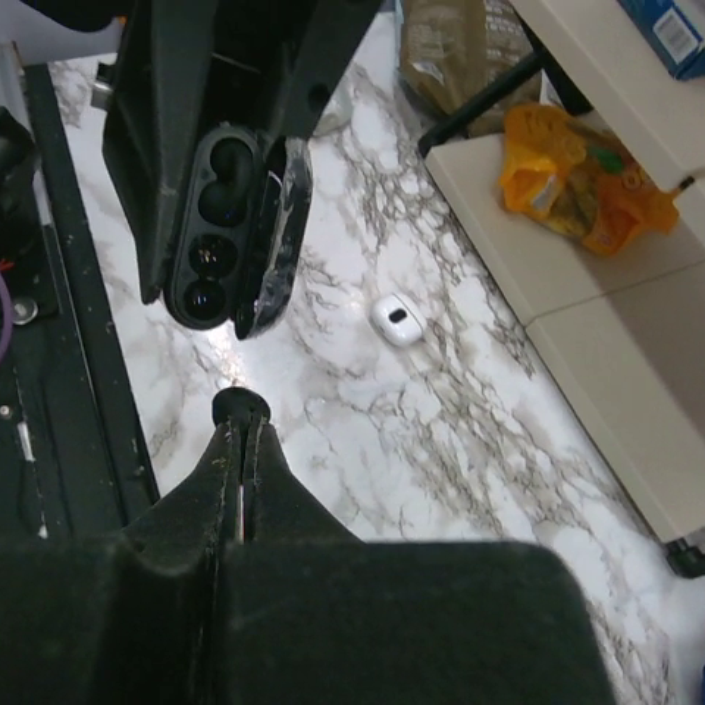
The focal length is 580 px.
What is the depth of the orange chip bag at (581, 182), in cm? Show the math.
Physical size ≈ 18.8 cm
Endpoints: (505, 145), (671, 227)
Apparent size = √((671 - 505)² + (227 - 145)²) = 185 px
Distance = focal length × physical size / apparent size = 580 × 18.8 / 185 = 58.9 cm
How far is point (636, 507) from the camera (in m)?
0.53
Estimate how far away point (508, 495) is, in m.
0.52
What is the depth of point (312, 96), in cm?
19.6
